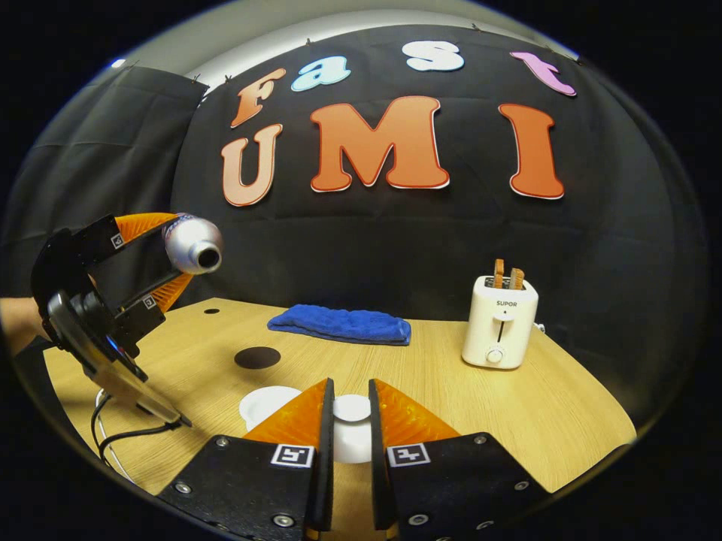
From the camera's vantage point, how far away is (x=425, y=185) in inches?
20.91

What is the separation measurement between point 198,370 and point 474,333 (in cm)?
51.7

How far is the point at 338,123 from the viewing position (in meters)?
0.57

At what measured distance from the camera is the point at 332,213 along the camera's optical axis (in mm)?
635

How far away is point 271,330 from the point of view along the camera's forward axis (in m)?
0.58

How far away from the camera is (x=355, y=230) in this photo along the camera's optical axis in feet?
2.05

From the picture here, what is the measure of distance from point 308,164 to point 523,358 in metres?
0.74

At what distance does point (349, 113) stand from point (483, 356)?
2.454ft

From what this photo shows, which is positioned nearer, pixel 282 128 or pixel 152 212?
pixel 282 128

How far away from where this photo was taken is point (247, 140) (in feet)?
2.27

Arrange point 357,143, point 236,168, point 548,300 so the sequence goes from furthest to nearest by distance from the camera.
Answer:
point 236,168
point 357,143
point 548,300

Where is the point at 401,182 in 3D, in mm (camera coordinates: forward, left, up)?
(551, -103, 247)

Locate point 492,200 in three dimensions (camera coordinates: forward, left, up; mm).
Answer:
(476, -307, 185)

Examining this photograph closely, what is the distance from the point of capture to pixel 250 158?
694 mm

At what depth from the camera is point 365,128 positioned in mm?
547

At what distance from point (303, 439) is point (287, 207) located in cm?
69.4

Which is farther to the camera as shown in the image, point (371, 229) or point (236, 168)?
point (236, 168)

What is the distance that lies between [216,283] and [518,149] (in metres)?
1.09

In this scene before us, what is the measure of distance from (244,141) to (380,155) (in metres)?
0.55

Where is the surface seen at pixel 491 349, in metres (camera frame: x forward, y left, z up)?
(0.342, -0.222, -0.147)

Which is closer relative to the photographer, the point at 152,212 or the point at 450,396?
the point at 450,396

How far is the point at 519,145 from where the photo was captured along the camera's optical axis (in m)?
0.40

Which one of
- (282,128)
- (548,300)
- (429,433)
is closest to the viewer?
(429,433)
